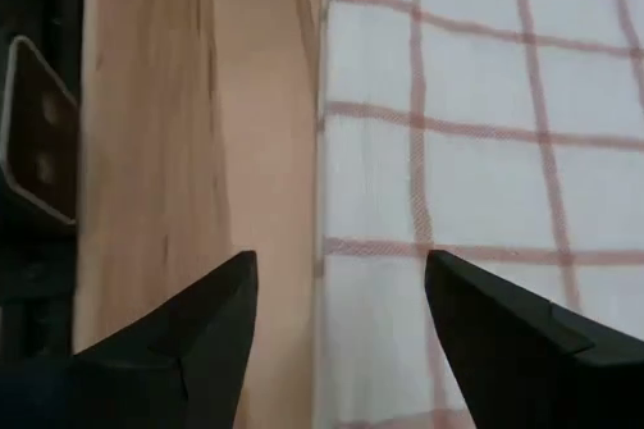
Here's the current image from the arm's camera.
Query: Where's the metal bracket at pixel 30,135 relative to you, gripper frame, all three ways? Round it. Reply in plain English.
Result: To touch the metal bracket at pixel 30,135, the robot must shift its gripper 8 centimetres to the left, 3 centimetres up and 1 centimetre forward.
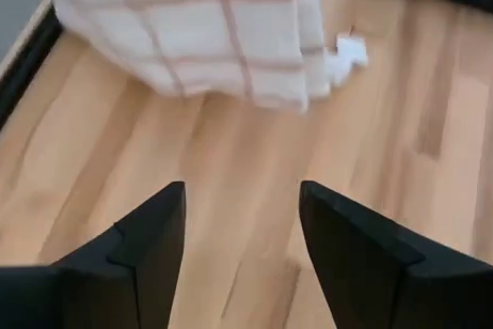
Query: Where's the small white tag at pixel 348,51 relative to you, gripper frame, all three ways? Round it. Reply in plain English.
Result: To touch the small white tag at pixel 348,51, the robot must shift its gripper 14 centimetres to the right, 2 centimetres up and 30 centimetres forward.
